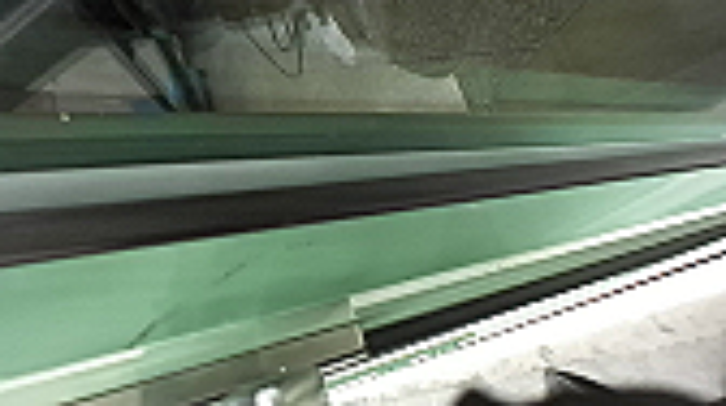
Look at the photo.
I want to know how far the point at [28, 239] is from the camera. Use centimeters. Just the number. 15.2
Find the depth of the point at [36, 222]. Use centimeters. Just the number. 15.7
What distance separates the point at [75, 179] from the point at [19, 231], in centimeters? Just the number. 2.9
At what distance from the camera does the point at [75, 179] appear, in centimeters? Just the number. 16.8
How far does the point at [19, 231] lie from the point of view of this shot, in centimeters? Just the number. 15.2
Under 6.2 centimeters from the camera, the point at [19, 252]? no
